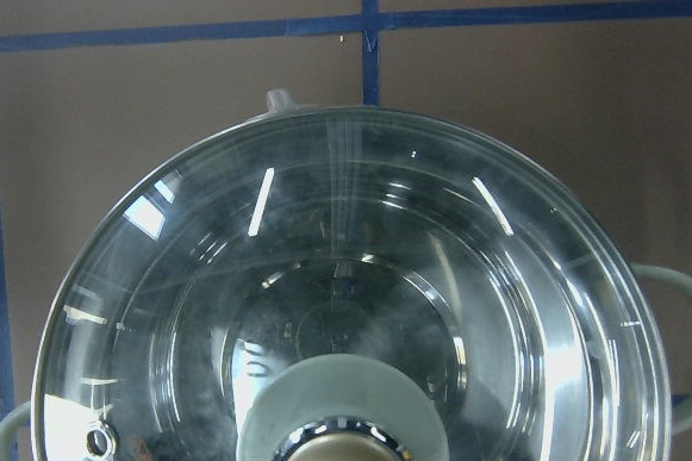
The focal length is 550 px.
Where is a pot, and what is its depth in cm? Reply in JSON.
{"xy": [349, 318], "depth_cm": 28.8}
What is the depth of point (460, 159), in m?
0.208
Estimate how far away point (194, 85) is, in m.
0.337
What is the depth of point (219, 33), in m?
0.334
